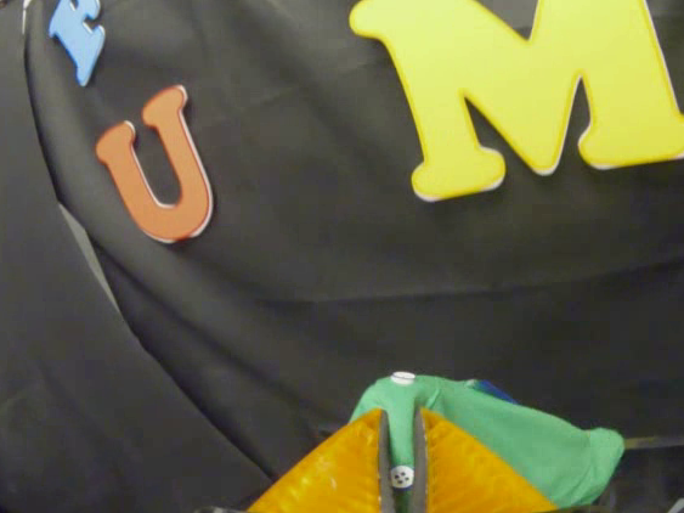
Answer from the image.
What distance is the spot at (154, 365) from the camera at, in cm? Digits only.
85.7
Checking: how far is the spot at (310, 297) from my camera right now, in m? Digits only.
0.656
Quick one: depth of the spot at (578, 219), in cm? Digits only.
41.6
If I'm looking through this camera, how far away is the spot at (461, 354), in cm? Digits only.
60.9
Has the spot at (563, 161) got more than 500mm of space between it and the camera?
no
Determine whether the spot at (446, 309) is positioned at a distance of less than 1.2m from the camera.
yes
